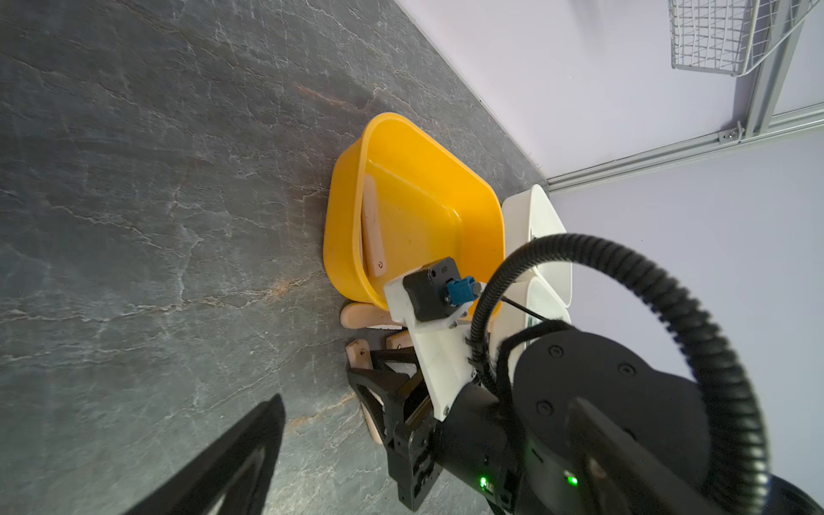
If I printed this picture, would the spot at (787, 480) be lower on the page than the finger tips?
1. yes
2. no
1.
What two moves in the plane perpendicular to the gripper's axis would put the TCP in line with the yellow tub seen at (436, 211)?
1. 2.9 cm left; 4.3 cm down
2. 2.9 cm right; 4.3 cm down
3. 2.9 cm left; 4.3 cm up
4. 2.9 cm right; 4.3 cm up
2.
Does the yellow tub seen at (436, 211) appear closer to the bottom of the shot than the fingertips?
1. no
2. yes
1.
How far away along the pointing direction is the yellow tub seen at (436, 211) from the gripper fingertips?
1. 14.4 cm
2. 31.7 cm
2.
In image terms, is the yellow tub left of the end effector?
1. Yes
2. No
2.
